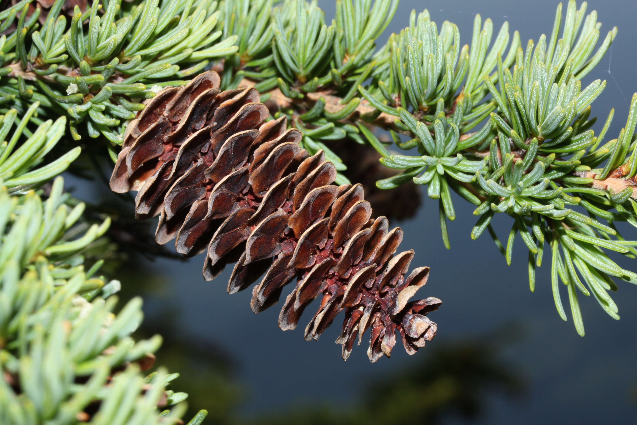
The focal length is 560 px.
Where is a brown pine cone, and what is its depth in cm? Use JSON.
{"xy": [271, 214], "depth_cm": 9.4}
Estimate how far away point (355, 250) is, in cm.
9.4
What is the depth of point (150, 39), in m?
0.105
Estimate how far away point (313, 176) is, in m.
0.095
